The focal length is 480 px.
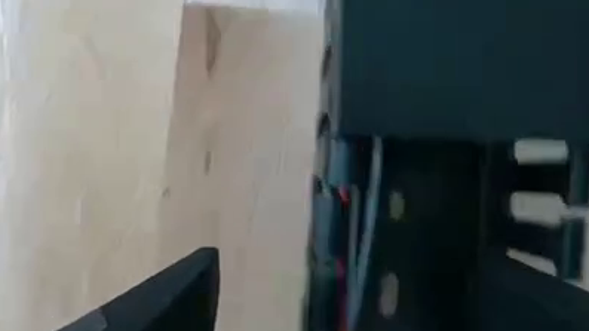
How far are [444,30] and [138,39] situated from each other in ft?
0.315

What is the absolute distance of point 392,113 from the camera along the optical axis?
8.6cm

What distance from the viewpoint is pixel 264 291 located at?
143 mm

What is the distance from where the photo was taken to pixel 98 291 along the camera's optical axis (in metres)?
0.142

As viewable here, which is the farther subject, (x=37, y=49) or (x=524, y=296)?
(x=37, y=49)

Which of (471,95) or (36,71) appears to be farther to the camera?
(36,71)

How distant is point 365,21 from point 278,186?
0.225ft

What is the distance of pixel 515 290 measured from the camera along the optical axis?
3.30 inches

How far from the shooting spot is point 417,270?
0.305 feet

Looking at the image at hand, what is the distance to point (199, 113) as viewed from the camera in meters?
0.145

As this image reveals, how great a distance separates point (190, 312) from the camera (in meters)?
0.084

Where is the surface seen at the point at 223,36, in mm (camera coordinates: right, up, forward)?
(-21, 39, 147)

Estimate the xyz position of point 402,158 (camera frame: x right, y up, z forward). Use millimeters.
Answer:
(21, 1, 92)

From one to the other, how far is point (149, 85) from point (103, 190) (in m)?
0.035

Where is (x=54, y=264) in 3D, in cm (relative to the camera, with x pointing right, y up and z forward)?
(-7.2, -3.0, 14.3)

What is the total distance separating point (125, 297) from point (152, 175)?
0.235ft

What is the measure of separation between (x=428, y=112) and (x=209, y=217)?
3.13 inches

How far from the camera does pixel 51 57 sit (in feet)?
0.479

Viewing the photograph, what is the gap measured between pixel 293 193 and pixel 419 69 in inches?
2.65

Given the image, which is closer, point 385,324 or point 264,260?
point 385,324

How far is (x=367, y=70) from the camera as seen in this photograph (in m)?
0.086
